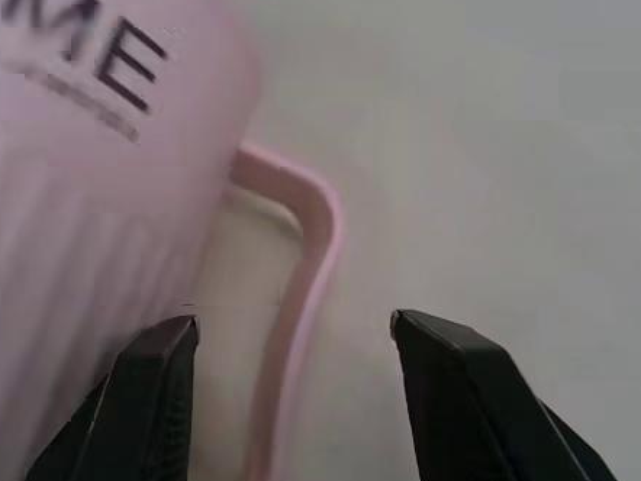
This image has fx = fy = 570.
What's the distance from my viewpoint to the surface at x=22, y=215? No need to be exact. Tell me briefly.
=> Close to 7 centimetres.
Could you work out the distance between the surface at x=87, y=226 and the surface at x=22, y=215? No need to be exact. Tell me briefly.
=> About 1 centimetre apart.
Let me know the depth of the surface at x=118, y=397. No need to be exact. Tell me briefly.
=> Looks like 6 centimetres.
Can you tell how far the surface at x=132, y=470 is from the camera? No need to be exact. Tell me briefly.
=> I'd say 6 centimetres.
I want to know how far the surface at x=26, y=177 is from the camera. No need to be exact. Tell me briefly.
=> Close to 7 centimetres.
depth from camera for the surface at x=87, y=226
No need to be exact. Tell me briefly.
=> Roughly 8 centimetres from the viewpoint.
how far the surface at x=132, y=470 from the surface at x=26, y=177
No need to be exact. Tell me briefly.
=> Roughly 4 centimetres in a straight line.
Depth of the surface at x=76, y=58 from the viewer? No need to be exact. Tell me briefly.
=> Looks like 8 centimetres.
